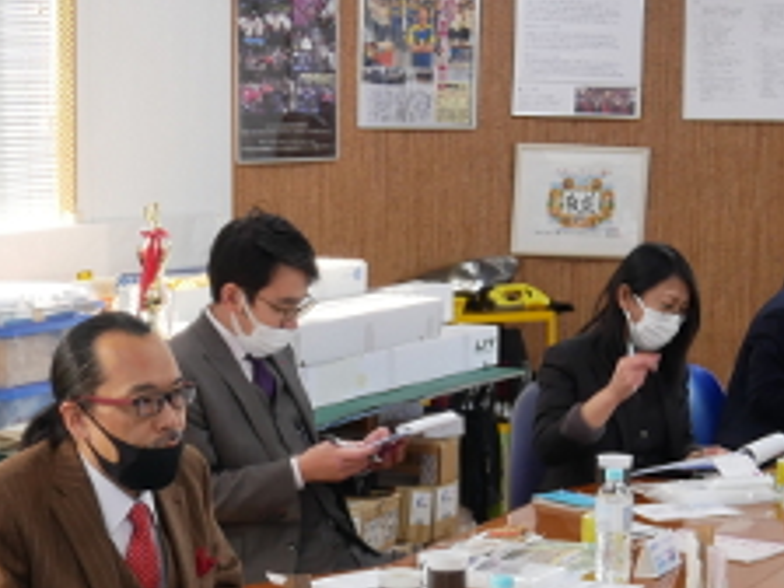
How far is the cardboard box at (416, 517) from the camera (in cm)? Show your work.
Opposite edges: (415, 486), (418, 548)
Real size: about 22.7 cm
Size in the image = sqrt((418 - 415)^2 + (548 - 486)^2) = 62 px
Focal length: about 1780 px
Distance = focal length * real size / size in the image = 1780 * 22.7 / 62 = 651.7 cm
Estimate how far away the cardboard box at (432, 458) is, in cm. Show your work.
Opposite edges: (393, 466), (460, 465)
Real size: about 25.0 cm
Size in the image = sqrt((460 - 393)^2 + (466 - 465)^2) = 67 px
Distance = focal length * real size / size in the image = 1780 * 25.0 / 67 = 664.2 cm
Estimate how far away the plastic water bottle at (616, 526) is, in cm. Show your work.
Opposite edges: (613, 452), (613, 583)
Real size: about 26.1 cm
Size in the image = 583 - 452 = 131 px
Distance = focal length * real size / size in the image = 1780 * 26.1 / 131 = 354.6 cm
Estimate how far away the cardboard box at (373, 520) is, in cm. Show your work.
Opposite edges: (381, 492), (381, 554)
Real size: about 22.0 cm
Size in the image = 554 - 492 = 62 px
Distance = focal length * real size / size in the image = 1780 * 22.0 / 62 = 631.6 cm
